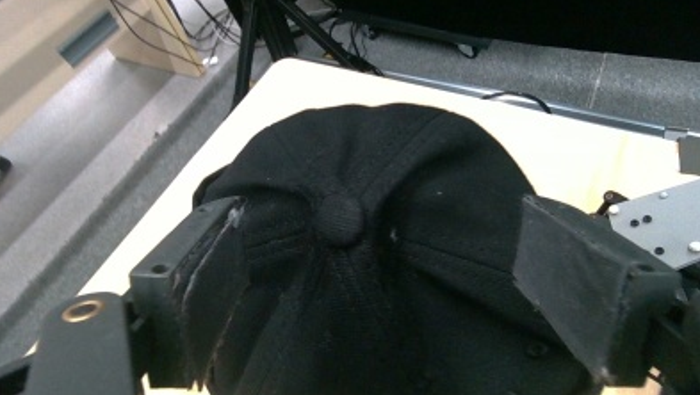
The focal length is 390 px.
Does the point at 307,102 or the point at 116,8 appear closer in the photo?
the point at 307,102

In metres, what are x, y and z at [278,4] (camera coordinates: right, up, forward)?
(-0.250, 0.676, 1.341)

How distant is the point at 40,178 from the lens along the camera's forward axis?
4.726 ft

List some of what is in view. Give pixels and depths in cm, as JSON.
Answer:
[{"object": "black cap", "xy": [364, 171], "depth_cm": 13.8}]

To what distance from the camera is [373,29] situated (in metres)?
1.554

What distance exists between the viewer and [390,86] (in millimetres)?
524

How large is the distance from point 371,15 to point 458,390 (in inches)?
60.41

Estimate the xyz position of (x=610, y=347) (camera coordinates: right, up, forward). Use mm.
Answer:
(48, -28, 72)

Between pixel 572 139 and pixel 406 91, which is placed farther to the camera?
pixel 406 91

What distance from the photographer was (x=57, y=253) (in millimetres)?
1234

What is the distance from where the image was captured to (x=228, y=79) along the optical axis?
155.5cm

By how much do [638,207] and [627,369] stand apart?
22.1 cm

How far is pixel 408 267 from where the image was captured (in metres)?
0.139

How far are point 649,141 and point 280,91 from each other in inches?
17.80

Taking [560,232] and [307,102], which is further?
[307,102]

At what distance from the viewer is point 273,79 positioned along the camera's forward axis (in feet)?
1.901

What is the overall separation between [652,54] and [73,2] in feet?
5.590

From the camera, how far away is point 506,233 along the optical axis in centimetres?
14.5
